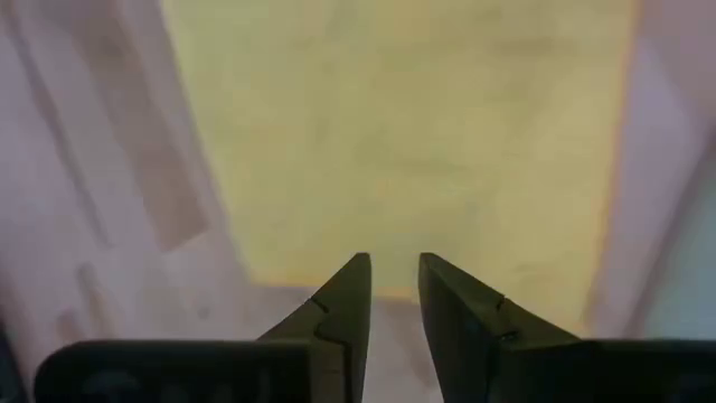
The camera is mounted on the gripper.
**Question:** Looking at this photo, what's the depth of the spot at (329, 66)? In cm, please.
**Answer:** The spot at (329, 66) sits about 21.5 cm away.

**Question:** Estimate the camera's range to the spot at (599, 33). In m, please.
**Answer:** Close to 0.174 m.

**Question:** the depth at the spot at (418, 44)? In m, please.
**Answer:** It's about 0.199 m away.

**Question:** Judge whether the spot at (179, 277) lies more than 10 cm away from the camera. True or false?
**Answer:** true

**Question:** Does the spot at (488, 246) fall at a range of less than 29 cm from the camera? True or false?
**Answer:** true

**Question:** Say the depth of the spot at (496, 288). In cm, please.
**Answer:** I'd estimate 19.2 cm.

